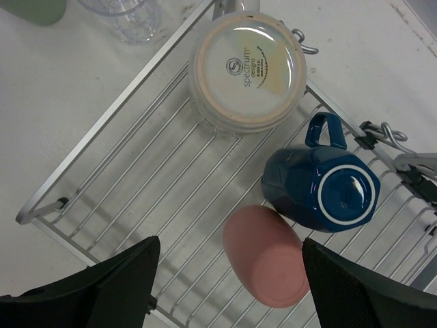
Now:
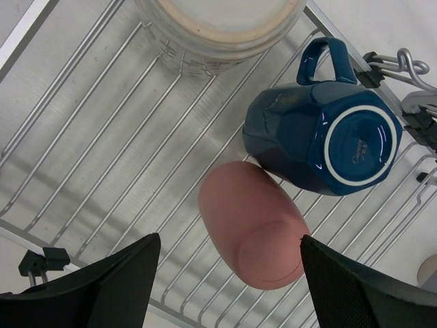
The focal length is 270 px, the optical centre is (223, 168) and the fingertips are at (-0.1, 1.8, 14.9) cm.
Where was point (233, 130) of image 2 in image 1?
[253, 180]
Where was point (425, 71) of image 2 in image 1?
[404, 139]
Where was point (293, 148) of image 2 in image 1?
[296, 194]
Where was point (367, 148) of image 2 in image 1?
[352, 196]
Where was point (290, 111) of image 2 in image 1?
[294, 167]
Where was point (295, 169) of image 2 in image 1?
[299, 211]
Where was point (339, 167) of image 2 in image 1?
[330, 209]
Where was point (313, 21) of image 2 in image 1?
[317, 98]
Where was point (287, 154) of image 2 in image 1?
[292, 199]
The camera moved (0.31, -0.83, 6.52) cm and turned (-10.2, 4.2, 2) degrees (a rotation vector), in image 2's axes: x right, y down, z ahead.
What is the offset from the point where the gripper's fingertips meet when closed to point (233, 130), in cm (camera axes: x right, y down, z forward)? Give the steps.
Match in image 1: (253, 180)
Lens distortion: small
Without the rotation = (253, 180) rotated by (10.2, -4.2, -2) degrees = (233, 131)
Parallax in y = 131 - 130 = 1 px, too small to triangulate
Estimated depth ≈ 29.8 cm
Right of the camera = (x - centre x) · depth / focal length = (233 - 223) · 29.8 / 270 = 1.1 cm
Down from the camera = (y - centre y) · depth / focal length = (130 - 168) · 29.8 / 270 = -4.2 cm
From the fingertips = (right, down, depth) - fingertips = (1.1, -4.2, 29.8) - (-0.1, 1.8, 14.9) = (1.2, -6.0, 14.9) cm
Between the fingers? no
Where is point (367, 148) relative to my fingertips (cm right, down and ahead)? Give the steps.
Match in image 1: (352, 196)
Lens distortion: small
Without the rotation = (352, 196) rotated by (10.2, -4.2, -2) degrees = (328, 144)
Parallax in x = 328 - 367 = -39 px
Pixels from centre = 328 - 223 = 105 px
Depth = (focal length · move right - pixels from centre · move ahead) / parallax = (270 · 0.31 - 105 · 6.52) / (-39) = (83.7 - 684.6) / (-39) = -600.9 / (-39) = 15.4 cm
Right of the camera = (x - centre x) · depth / focal length = (367 - 223) · 15.4 / 270 = 8.2 cm
Down from the camera = (y - centre y) · depth / focal length = (148 - 168) · 15.4 / 270 = -1.1 cm
From the fingertips = (right, down, depth) - fingertips = (8.2, -1.1, 15.4) - (-0.1, 1.8, 14.9) = (8.3, -2.9, 0.5) cm
Between the fingers? no
